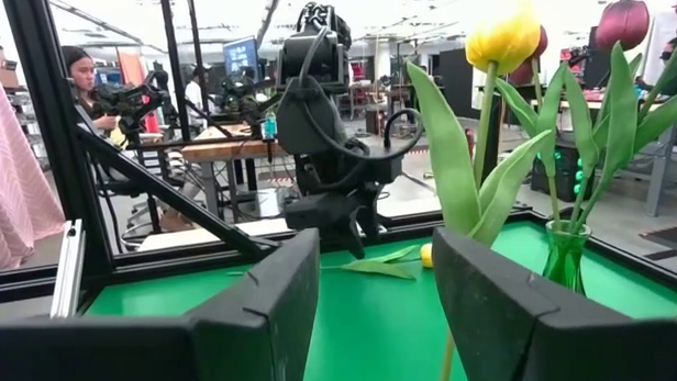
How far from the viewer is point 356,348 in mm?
374

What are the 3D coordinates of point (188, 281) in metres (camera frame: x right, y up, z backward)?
(-0.219, -0.133, -0.518)

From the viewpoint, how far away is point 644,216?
8.480 ft

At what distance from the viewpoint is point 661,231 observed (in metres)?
2.33

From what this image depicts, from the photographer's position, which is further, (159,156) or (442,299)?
(159,156)

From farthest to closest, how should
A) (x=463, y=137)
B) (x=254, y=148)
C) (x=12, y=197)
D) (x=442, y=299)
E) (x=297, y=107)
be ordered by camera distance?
(x=12, y=197) → (x=254, y=148) → (x=297, y=107) → (x=463, y=137) → (x=442, y=299)

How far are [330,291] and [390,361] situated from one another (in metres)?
0.14

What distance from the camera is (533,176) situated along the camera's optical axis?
3366 mm

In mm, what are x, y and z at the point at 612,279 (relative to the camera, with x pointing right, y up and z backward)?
(363, -118, -466)

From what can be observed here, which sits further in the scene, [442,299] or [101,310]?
[101,310]

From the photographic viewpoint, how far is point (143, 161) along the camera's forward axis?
1.78 meters

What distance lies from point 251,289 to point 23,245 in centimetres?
349.0

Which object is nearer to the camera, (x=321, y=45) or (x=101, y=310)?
(x=321, y=45)

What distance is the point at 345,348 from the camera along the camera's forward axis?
37.6 cm

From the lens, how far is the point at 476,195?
0.16m

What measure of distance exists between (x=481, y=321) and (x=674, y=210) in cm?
358.6

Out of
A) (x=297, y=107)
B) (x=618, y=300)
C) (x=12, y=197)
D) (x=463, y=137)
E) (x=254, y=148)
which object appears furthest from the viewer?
(x=12, y=197)

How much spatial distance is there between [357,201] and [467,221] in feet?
0.93

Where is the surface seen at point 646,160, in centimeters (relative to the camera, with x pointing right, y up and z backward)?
(248.8, 23.9, -283.1)

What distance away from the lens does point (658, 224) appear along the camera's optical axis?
244.6 cm

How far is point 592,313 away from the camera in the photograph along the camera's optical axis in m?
0.06

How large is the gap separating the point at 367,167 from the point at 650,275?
396 millimetres

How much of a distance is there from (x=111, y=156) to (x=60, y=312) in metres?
0.21
